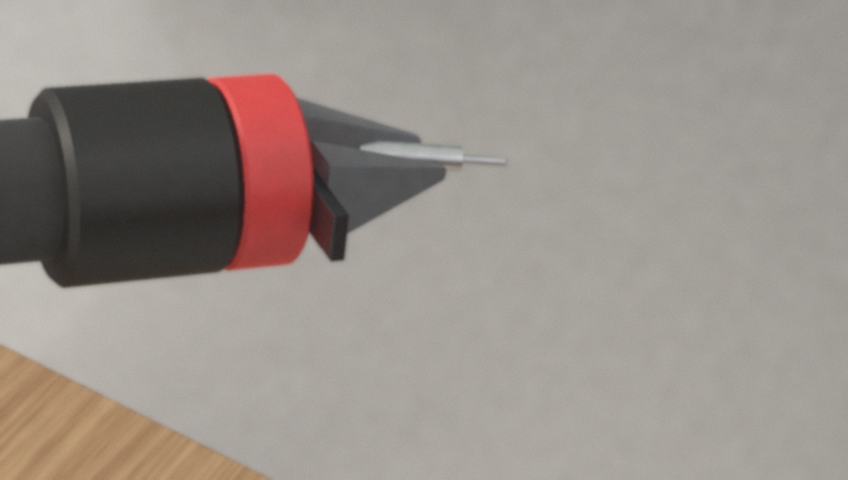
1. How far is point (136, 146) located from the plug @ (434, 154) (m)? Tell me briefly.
About 0.13 m apart.
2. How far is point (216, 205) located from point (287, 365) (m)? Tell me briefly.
About 1.70 m apart.
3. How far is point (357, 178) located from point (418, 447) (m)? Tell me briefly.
About 1.60 m apart.
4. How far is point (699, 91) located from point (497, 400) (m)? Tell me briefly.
About 0.58 m apart.
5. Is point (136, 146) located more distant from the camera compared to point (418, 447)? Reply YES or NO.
NO
